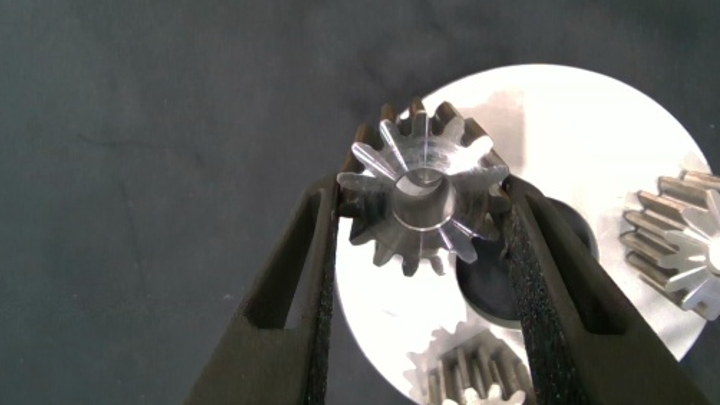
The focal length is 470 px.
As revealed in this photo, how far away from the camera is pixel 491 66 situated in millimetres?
158

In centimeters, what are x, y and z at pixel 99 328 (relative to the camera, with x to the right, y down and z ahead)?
(-10.6, 5.1, 19.3)

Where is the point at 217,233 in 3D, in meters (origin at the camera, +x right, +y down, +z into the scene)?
(-0.054, 0.012, 0.180)

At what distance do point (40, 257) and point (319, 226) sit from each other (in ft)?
0.491

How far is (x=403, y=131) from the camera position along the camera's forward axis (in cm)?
11.9

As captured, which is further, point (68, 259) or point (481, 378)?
point (68, 259)

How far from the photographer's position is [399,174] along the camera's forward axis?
111 millimetres

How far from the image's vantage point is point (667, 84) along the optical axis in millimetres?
154

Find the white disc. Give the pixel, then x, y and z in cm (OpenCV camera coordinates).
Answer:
(595,119), at (8.0, -2.8, 15.3)

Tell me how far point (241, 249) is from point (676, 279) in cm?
14.5

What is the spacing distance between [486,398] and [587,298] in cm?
7.7

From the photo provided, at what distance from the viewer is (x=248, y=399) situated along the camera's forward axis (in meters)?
0.066

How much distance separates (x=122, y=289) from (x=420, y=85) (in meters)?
0.140

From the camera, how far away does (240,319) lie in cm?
7.8

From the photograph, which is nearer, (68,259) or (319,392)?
(319,392)

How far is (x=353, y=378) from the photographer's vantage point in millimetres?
186

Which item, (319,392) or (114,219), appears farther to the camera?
(114,219)

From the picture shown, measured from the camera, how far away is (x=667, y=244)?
0.136 meters
